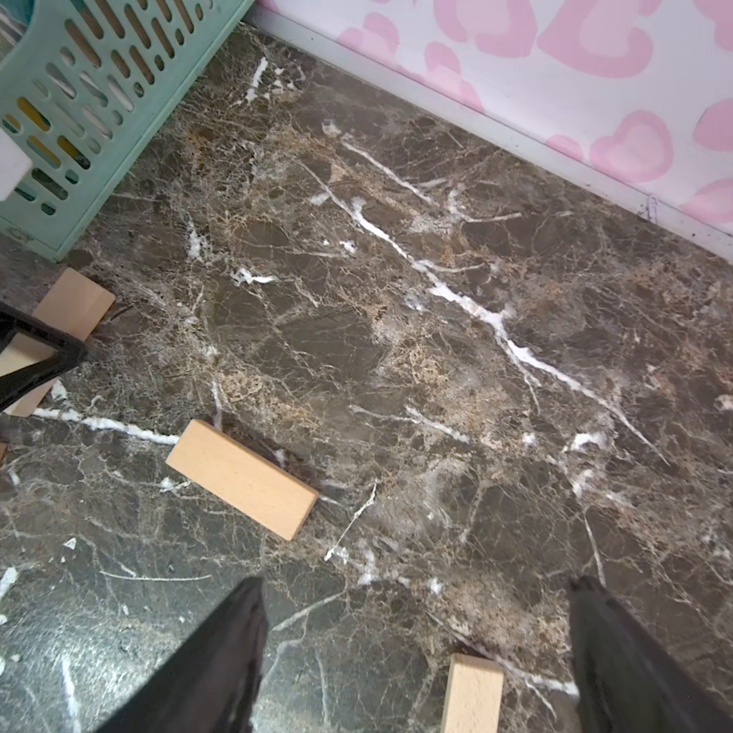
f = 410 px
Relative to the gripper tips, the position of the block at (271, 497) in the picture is higher.
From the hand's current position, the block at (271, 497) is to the left.
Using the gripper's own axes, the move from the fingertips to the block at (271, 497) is 8.9 cm to the left, 8.8 cm down and 12.5 cm forward.
